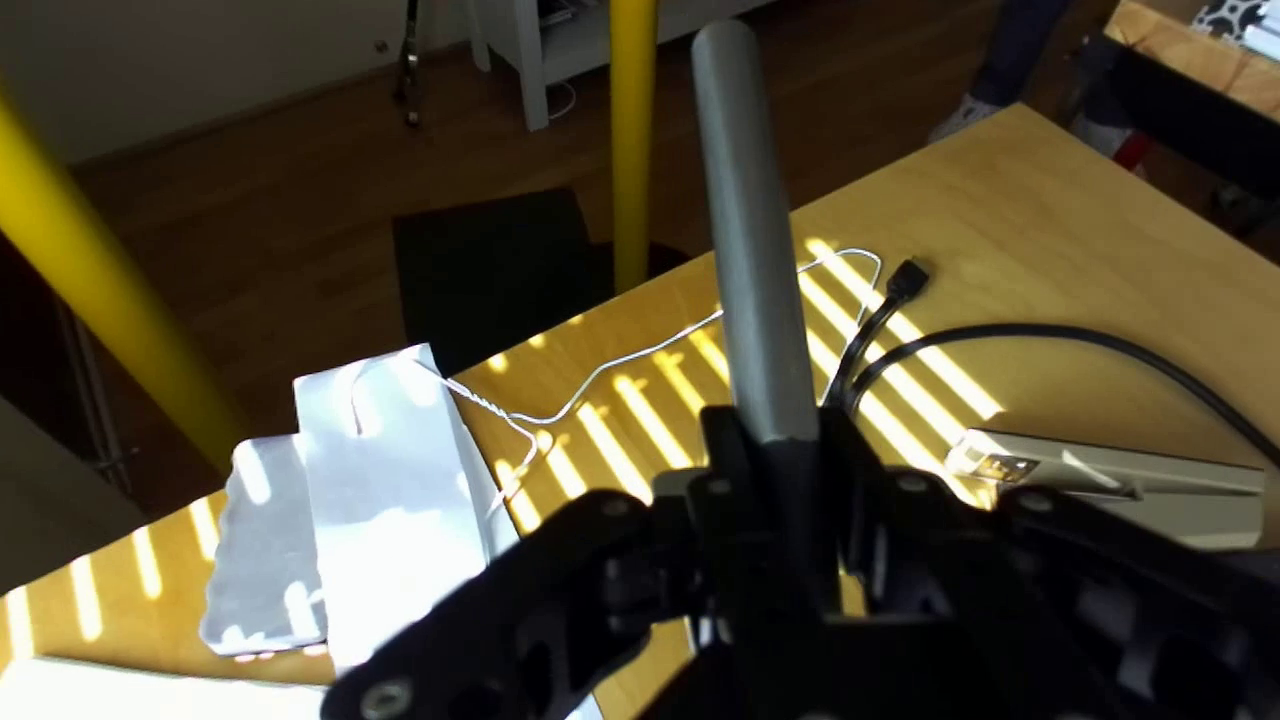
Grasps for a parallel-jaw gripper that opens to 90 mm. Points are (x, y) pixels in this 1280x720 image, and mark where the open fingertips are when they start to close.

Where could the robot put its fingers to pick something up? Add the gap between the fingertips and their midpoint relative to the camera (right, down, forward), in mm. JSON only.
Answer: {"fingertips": [[860, 304], [900, 329]], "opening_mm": 29, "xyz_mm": [146, -30, 457]}

